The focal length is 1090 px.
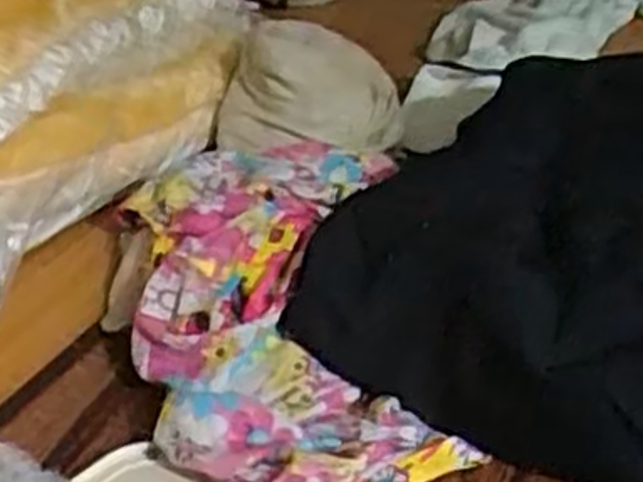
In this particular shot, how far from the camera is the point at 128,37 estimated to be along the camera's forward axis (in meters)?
0.91

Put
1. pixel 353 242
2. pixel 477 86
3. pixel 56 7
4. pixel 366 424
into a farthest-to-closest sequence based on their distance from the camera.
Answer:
1. pixel 477 86
2. pixel 56 7
3. pixel 353 242
4. pixel 366 424

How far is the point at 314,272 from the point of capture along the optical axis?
74.1cm

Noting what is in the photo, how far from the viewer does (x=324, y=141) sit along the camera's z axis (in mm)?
885

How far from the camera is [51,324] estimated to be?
31.04 inches

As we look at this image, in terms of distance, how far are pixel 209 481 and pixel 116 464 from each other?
0.241ft

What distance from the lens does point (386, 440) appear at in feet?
2.19

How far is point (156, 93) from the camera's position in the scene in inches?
35.06

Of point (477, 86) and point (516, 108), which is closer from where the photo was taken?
point (516, 108)

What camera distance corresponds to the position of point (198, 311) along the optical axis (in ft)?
2.39

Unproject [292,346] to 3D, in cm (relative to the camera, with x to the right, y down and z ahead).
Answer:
(-1.9, 7.0, 72.4)

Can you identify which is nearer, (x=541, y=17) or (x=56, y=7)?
(x=56, y=7)

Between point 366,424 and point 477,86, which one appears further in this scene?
point 477,86

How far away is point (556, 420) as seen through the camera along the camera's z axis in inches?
25.90

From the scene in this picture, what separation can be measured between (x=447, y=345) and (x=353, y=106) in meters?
0.27

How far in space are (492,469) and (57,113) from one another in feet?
1.36

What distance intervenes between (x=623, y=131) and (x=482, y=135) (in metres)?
0.10

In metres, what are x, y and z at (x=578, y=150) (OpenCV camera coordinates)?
(0.187, -0.066, 0.813)

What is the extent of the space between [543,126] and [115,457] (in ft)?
1.30

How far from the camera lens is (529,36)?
3.504 ft

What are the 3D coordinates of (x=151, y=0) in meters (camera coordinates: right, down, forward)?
(-0.147, -0.208, 0.936)

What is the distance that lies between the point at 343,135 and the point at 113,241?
0.685 feet

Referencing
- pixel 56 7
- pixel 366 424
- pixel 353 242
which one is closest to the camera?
pixel 366 424
